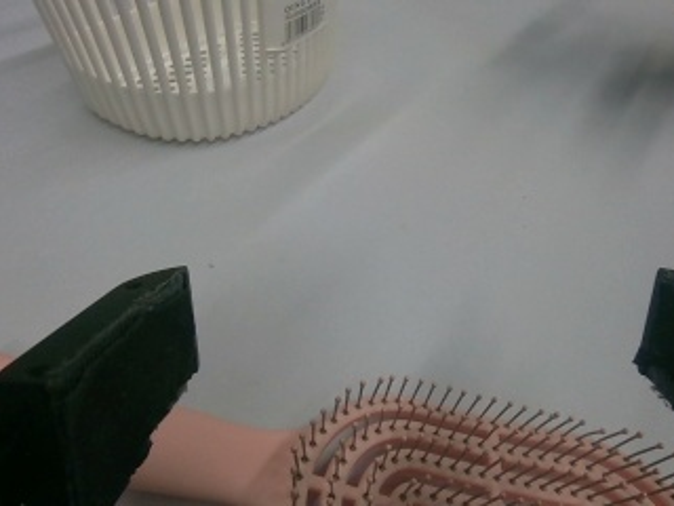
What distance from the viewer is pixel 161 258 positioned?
200 mm

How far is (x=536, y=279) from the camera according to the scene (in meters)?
0.204

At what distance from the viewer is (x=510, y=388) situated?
16.9 centimetres

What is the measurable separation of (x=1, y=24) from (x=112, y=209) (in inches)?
7.83

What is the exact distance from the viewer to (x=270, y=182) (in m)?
0.235

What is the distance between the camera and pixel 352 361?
174mm

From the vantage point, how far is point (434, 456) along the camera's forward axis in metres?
0.142

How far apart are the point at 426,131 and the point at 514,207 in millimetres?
73

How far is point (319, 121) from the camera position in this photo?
0.270 metres

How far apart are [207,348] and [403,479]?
0.084 m

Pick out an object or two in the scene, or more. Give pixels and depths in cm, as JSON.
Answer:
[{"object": "brush", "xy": [479, 448], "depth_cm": 14.6}, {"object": "basket", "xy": [184, 72], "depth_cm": 20.9}]

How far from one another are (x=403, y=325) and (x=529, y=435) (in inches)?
2.41

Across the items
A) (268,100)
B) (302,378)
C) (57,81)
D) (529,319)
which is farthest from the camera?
(57,81)

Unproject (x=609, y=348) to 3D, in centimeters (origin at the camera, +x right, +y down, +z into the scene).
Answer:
(11.5, 4.0, 18.2)

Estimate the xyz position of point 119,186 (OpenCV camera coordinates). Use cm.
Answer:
(-10.2, -3.1, 22.6)

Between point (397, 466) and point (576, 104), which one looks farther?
point (576, 104)

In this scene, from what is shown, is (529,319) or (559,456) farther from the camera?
(529,319)

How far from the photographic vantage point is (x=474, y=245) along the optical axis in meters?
0.215
